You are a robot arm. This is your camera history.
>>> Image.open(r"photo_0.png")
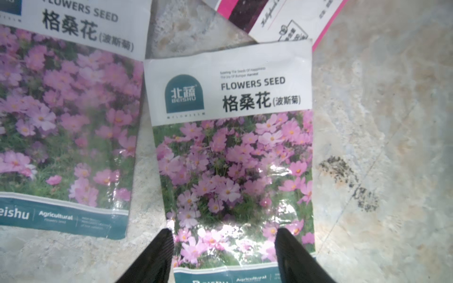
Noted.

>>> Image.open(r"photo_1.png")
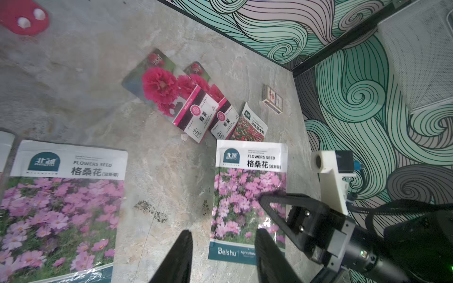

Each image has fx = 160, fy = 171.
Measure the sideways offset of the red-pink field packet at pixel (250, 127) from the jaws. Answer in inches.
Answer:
3.0 right
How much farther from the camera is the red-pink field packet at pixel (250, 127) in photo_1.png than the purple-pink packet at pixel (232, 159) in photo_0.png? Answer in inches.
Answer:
13.2
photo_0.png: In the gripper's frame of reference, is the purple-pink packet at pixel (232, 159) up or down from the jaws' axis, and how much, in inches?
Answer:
1.0 up
